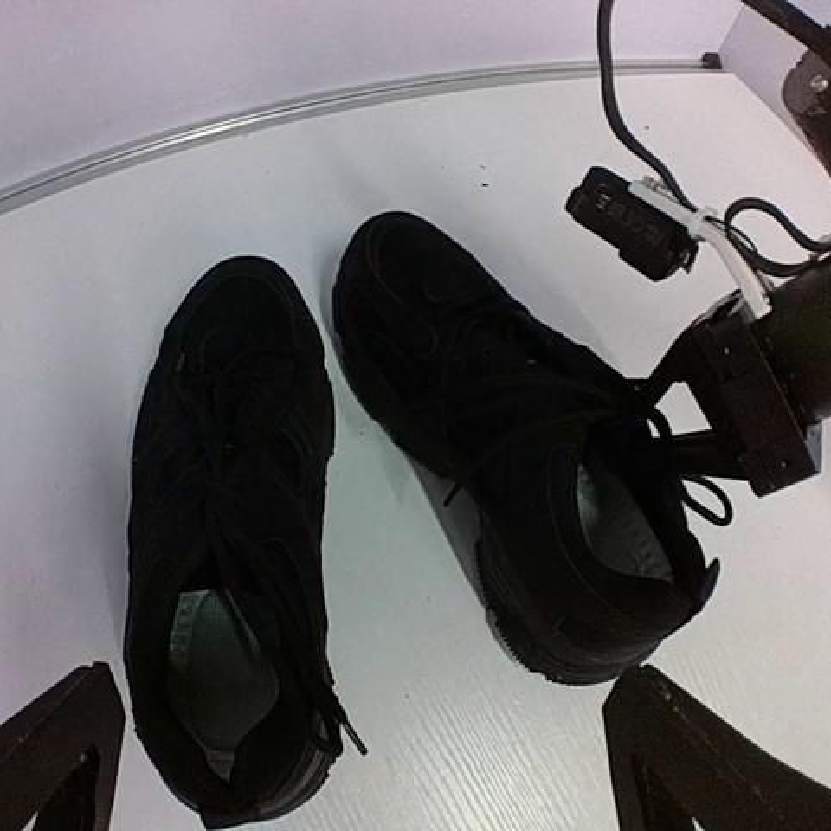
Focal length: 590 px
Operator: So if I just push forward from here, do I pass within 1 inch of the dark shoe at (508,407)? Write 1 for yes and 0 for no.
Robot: 0
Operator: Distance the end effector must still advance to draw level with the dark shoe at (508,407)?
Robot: Approx. 6.8 inches
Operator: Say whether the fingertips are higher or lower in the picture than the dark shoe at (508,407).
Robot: Lower
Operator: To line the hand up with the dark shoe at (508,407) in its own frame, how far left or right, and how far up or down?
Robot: Right 2.4 inches / down 1.0 inches
